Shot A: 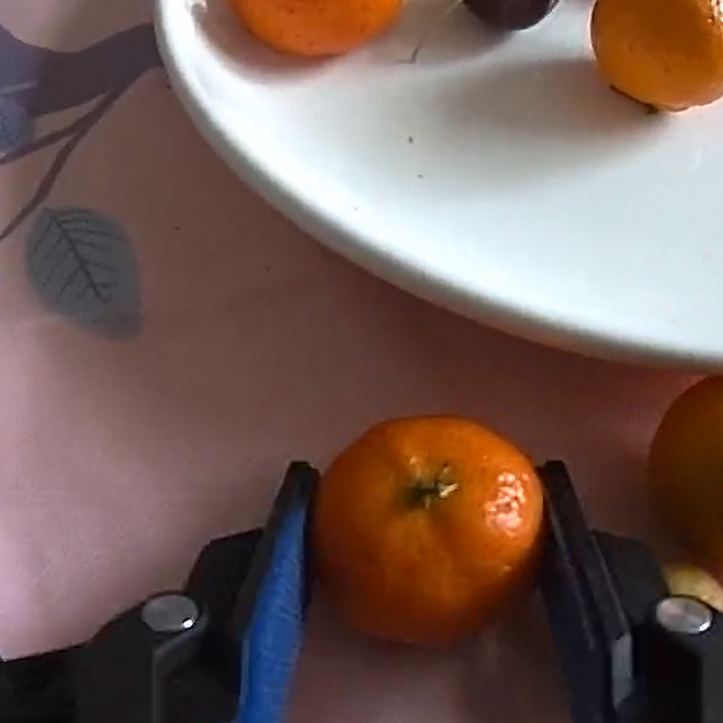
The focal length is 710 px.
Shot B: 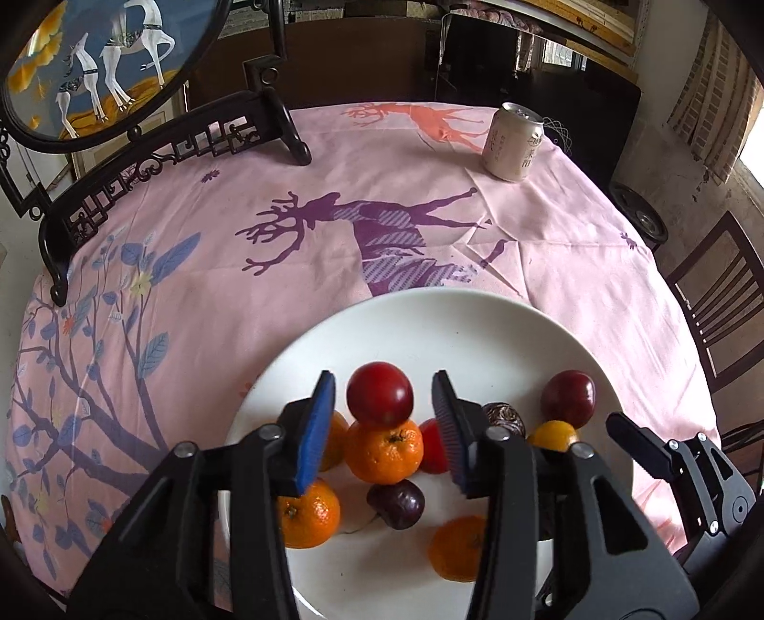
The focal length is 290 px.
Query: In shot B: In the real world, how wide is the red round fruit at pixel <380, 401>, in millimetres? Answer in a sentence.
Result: Measured across, the red round fruit at pixel <380, 401> comes to 27 mm.
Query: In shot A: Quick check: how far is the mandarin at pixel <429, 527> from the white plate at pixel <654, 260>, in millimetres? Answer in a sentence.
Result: The white plate at pixel <654, 260> lies at a distance from the mandarin at pixel <429, 527> of about 83 mm.
